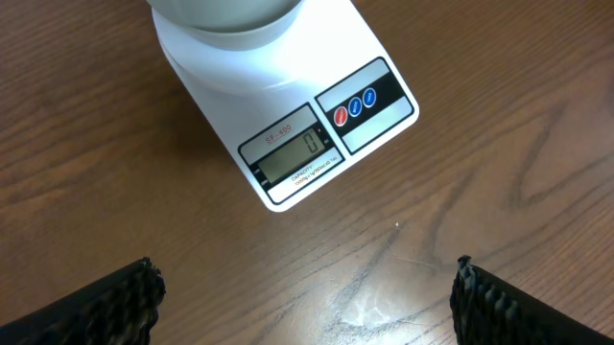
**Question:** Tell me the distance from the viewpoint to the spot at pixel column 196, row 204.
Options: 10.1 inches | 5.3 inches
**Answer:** 10.1 inches

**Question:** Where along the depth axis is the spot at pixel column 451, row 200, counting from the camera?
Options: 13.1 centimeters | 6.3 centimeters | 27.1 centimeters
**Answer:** 27.1 centimeters

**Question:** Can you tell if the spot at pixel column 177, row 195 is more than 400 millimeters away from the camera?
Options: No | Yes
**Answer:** No

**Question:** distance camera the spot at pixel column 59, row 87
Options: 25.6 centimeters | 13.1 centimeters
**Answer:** 25.6 centimeters

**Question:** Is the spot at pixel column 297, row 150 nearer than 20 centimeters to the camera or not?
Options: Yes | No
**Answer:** No

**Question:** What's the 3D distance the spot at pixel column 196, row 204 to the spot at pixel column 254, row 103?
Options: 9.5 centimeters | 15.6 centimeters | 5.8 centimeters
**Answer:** 9.5 centimeters

